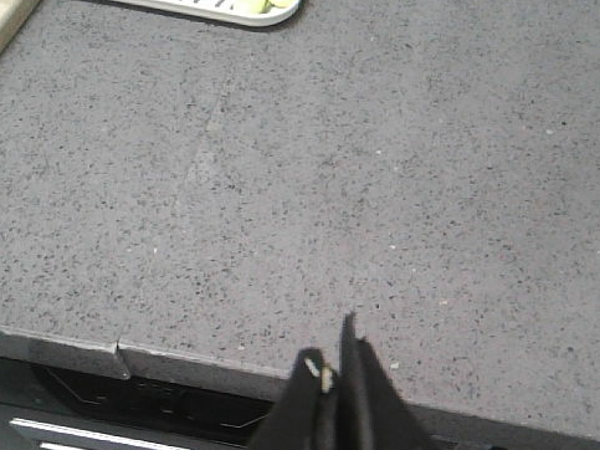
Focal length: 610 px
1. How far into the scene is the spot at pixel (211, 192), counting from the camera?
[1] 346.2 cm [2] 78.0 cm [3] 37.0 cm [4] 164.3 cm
3
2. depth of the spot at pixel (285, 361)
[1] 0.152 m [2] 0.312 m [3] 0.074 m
2
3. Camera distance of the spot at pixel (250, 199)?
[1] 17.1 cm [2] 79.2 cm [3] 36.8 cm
3
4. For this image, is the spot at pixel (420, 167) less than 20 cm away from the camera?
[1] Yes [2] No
2
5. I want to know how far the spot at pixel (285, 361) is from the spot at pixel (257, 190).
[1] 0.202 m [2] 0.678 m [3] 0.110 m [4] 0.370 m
3
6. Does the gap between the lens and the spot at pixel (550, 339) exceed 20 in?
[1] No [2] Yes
1
